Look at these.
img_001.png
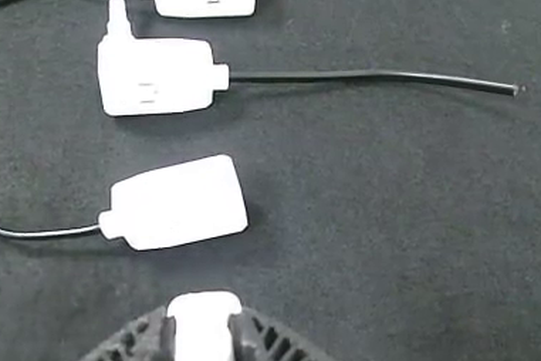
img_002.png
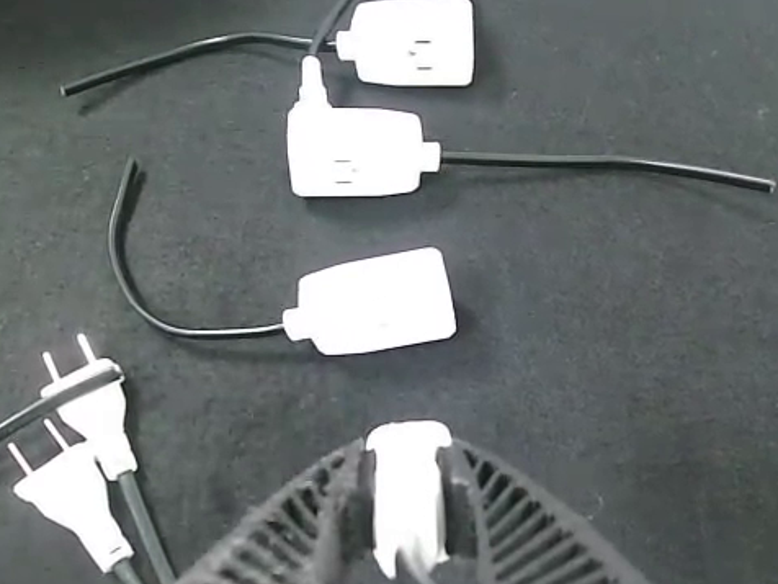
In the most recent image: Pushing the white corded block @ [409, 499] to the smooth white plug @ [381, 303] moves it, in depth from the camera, farther
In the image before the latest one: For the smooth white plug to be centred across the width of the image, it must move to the right.
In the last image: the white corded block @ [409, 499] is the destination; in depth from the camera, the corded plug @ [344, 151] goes closer
